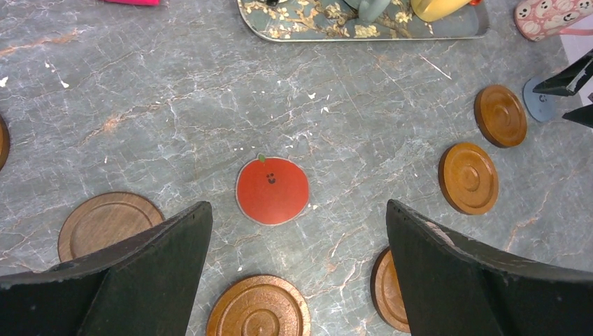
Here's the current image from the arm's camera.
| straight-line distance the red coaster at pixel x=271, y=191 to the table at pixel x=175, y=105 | 0.143m |
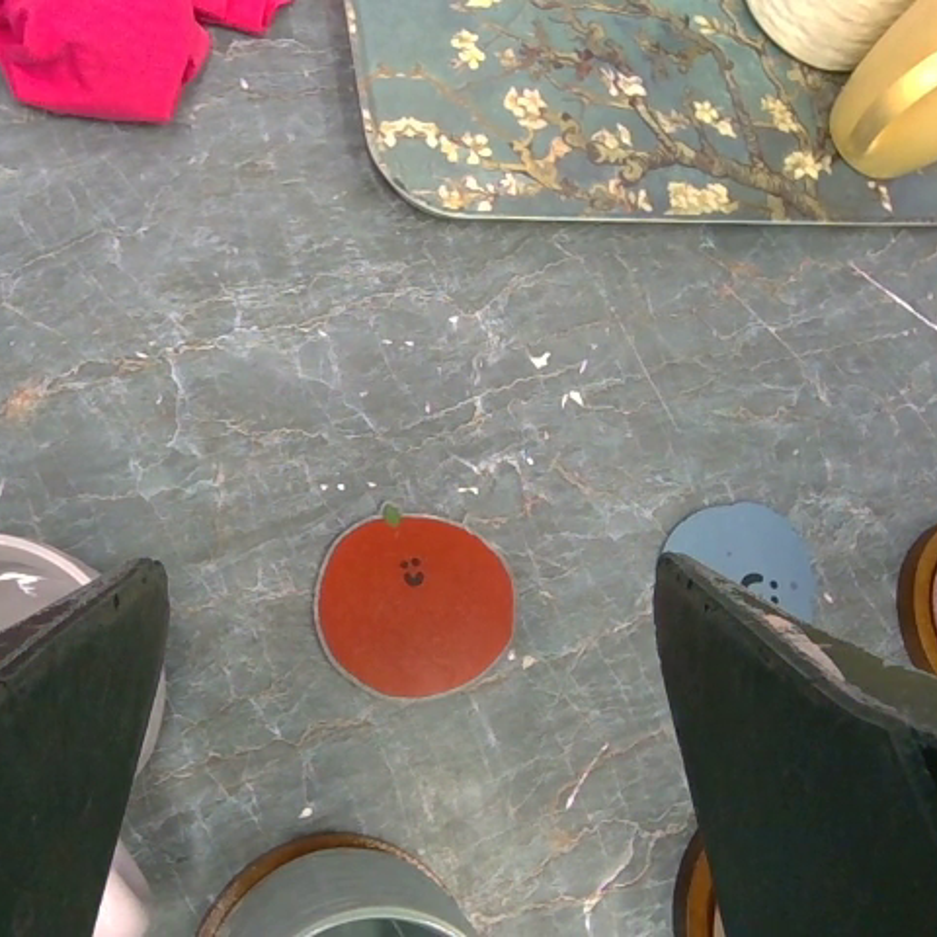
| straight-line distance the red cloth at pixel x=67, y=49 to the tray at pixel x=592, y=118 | 0.262m |
